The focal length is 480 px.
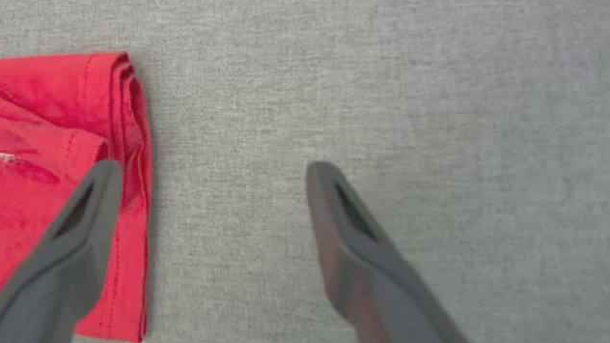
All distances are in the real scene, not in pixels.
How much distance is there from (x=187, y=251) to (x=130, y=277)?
26 millimetres

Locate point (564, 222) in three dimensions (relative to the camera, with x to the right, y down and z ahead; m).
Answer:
(0.093, 0.018, 0.194)

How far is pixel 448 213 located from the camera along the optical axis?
19.5cm

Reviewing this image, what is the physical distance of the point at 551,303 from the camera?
19.3cm

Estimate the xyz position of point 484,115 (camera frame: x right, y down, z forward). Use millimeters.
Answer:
(67, -22, 198)

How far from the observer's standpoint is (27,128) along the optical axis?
0.598ft

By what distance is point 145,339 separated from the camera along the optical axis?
0.20m

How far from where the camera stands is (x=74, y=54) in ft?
0.66

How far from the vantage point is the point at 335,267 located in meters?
0.09

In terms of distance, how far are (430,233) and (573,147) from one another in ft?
0.20

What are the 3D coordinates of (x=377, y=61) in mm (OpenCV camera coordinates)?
(29, -45, 200)

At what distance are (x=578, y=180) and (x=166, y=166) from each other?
6.21 inches

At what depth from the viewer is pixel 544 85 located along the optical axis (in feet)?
0.65

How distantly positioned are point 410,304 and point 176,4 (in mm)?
174

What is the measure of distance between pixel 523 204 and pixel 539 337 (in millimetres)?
48

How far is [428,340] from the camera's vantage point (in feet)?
0.24

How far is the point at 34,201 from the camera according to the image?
19.2cm

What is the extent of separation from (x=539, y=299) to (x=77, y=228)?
6.78 inches
